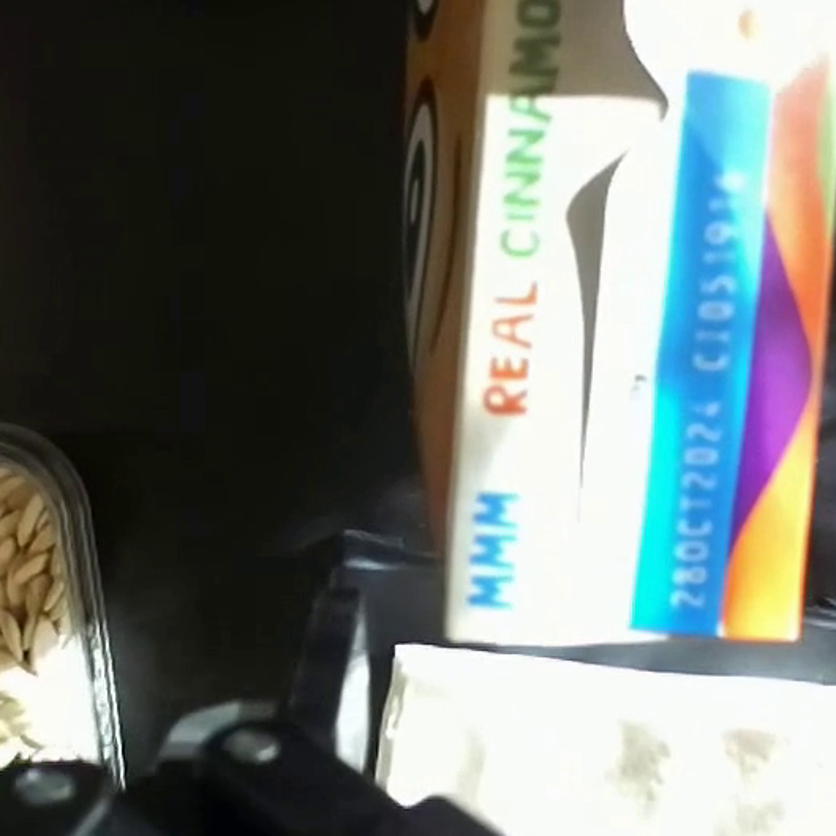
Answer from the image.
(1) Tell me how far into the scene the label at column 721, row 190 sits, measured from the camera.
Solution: 14.7 cm
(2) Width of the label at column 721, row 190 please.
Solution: 1.2 cm
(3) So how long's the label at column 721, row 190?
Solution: 7.2 cm
